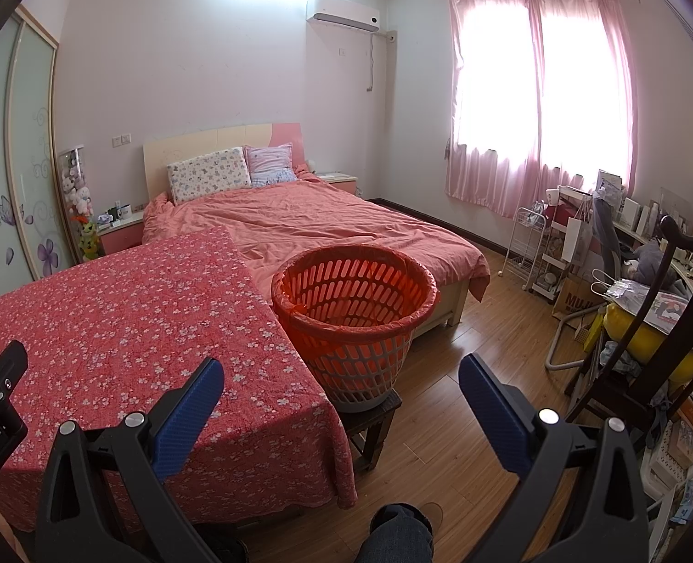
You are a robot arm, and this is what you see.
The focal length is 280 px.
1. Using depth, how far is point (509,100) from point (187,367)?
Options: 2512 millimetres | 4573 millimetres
2512 millimetres
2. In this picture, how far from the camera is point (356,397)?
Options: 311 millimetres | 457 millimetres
457 millimetres
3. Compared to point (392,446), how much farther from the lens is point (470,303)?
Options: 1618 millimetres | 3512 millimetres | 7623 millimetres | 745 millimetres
745 millimetres
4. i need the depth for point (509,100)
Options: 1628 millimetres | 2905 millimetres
1628 millimetres
